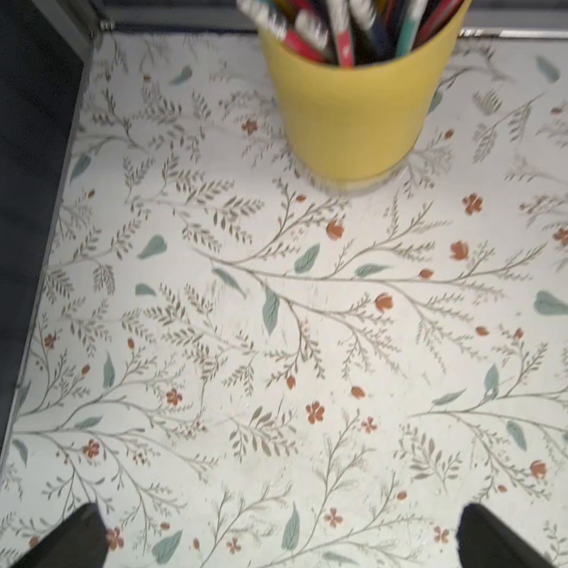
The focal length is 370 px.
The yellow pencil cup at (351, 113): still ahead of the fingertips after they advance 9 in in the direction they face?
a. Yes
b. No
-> b
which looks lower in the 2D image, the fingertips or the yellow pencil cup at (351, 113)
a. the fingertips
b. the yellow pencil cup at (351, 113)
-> a
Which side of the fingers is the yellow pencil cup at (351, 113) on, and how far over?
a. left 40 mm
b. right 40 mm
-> b
